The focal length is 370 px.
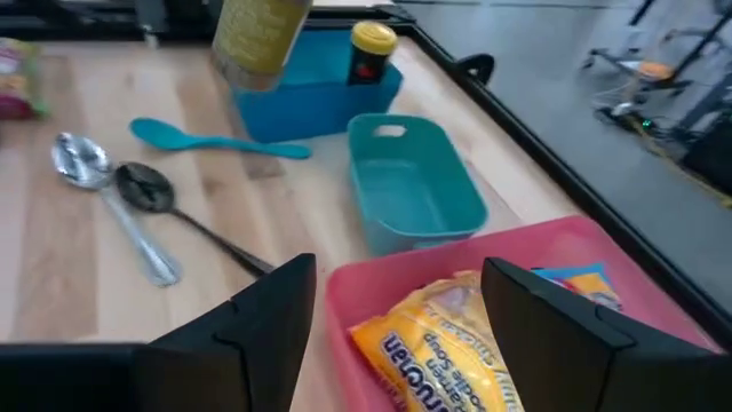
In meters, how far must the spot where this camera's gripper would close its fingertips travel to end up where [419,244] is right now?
0.187

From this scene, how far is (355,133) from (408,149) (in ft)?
0.230

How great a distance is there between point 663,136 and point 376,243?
9.720 feet

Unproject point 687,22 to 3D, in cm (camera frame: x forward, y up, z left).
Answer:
(308.1, 154.5, -267.9)

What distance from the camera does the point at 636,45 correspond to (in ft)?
10.563

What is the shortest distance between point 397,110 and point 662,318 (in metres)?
0.364

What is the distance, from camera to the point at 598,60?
10.624 feet

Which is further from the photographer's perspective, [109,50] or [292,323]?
[109,50]

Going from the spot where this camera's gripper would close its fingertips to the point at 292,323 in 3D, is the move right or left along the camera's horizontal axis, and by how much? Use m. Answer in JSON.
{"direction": "left", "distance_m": 0.027}

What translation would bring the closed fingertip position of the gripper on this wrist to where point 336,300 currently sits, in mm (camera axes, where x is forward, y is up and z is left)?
(155, -47, 31)

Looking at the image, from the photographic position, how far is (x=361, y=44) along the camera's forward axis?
1.280ft

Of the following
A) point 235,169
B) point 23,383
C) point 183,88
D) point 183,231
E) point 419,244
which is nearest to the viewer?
point 23,383

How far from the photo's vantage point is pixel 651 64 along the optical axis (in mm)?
2931

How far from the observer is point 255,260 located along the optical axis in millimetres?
311

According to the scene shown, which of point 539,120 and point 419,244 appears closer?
point 419,244

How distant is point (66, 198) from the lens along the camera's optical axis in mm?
316

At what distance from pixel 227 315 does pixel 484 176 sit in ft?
1.380

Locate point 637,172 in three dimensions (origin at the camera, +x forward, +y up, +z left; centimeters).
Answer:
(217.3, 21.0, -159.8)

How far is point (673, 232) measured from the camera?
1.860 meters

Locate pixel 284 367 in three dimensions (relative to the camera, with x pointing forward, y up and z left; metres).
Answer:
(0.079, -0.034, 0.017)

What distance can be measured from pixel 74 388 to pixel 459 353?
0.802ft

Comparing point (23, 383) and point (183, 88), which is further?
point (183, 88)

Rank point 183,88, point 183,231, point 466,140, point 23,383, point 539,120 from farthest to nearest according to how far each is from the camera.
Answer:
1. point 539,120
2. point 466,140
3. point 183,88
4. point 183,231
5. point 23,383

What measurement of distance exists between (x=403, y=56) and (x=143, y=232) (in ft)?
1.580

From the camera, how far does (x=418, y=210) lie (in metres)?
0.387

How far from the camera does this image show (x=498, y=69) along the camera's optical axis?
2.752m

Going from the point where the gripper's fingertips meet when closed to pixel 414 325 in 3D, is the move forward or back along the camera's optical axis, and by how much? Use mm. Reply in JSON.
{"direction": "forward", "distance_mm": 156}
